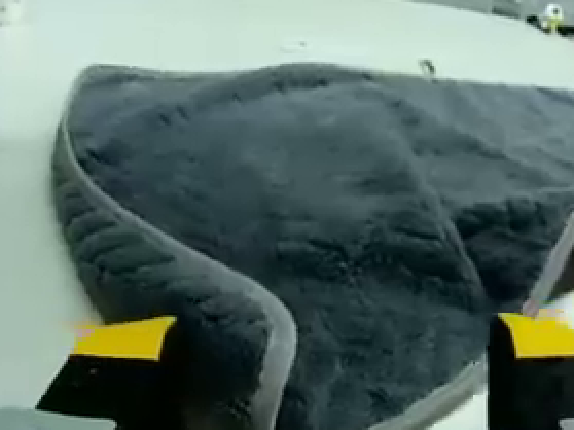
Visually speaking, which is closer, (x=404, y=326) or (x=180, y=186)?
(x=404, y=326)

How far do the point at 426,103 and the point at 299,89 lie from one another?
120 millimetres

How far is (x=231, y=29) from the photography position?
1.793 feet

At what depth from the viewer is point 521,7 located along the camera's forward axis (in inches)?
99.72

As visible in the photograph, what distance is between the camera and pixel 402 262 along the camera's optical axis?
7.72 inches

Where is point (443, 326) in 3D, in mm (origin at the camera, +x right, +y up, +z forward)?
(62, -48, 168)

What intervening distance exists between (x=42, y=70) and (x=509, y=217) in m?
0.41

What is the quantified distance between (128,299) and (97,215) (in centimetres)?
5.0

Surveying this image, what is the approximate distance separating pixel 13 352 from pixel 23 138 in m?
0.17

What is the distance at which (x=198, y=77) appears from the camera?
0.35m

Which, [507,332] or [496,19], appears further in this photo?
[496,19]

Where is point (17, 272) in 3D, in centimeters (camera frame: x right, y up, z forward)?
(-12.1, -3.1, 16.9)

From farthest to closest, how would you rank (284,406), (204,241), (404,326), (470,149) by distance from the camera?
(470,149) > (204,241) > (404,326) > (284,406)

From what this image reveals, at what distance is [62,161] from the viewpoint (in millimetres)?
220

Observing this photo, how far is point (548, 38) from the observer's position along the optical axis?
0.99 m

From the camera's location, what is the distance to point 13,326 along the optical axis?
0.483 feet

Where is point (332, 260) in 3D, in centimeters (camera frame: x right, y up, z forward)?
(2.0, -2.1, 19.6)

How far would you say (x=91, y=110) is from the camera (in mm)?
278

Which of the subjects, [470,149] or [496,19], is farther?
[496,19]

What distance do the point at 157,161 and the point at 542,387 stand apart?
0.727 feet

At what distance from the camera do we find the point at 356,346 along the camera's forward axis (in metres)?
0.16

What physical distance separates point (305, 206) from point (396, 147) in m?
0.10

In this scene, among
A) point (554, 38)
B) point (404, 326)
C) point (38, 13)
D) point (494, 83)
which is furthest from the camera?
point (554, 38)
